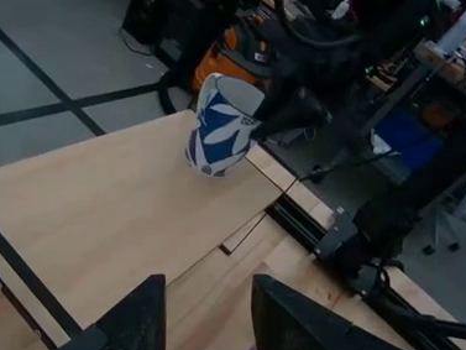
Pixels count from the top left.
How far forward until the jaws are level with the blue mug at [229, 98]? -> 17.0 inches
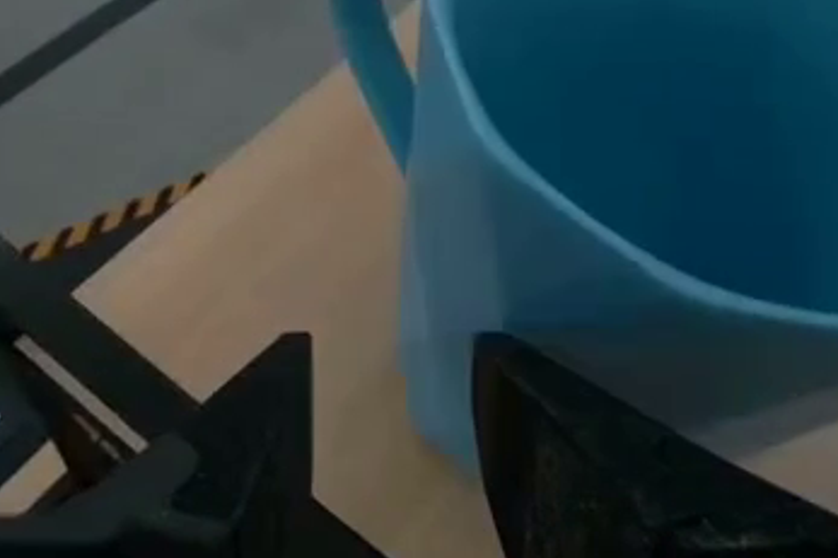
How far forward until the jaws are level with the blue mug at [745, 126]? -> 1.9 inches
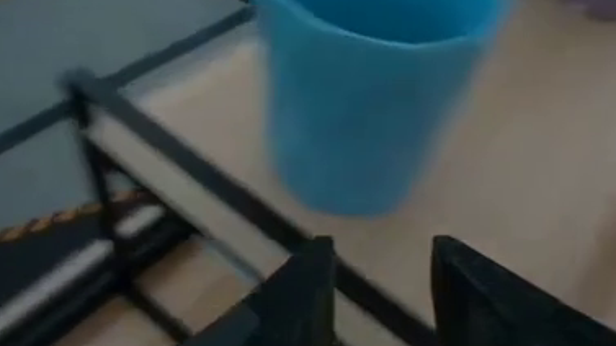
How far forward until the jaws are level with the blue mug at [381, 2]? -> 5.5 inches
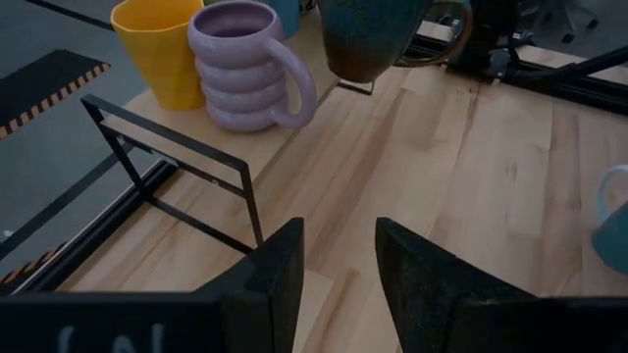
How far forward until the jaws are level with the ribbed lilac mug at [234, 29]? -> 9.3 inches
